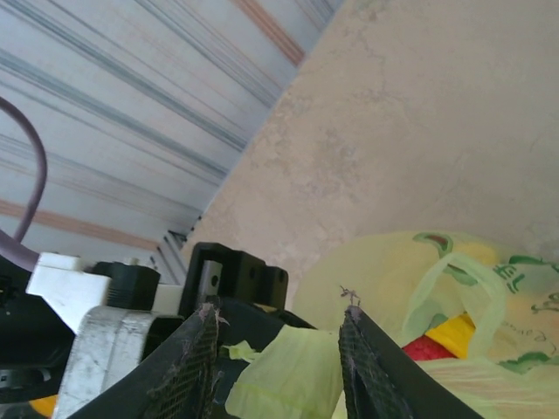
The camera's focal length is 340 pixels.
Let me know the depth of the spot at (339, 26).
63.1 centimeters

What's the camera's distance to the spot at (514, 216)?
36.6 centimeters

Depth check: is the spot at (92, 293) in front of the spot at (334, 248) from the camera's point of view? Answer yes or no.
yes

Measure how much further back the spot at (389, 44) is relative to the spot at (190, 344).
46.9 centimeters

If you measured straight from the spot at (210, 33) to the spot at (92, 293) with a ruler, what would you get?
60.3 centimeters

What is the distance between the camera and the spot at (210, 33)?
61.4 centimeters

